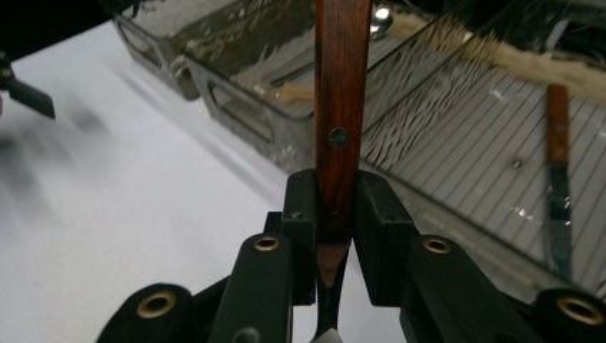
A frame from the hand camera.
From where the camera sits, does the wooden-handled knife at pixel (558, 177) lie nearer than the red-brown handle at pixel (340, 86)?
no
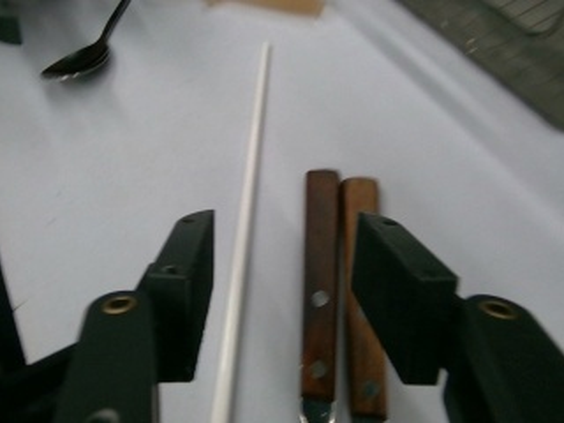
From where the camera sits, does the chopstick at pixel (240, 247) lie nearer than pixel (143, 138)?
yes
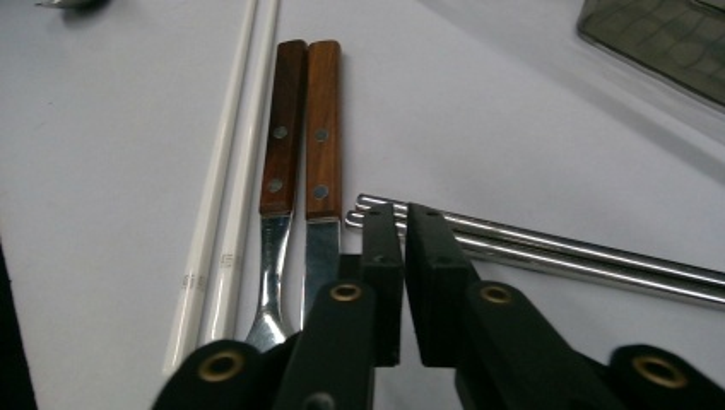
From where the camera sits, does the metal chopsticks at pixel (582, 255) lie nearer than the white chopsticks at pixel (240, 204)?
yes
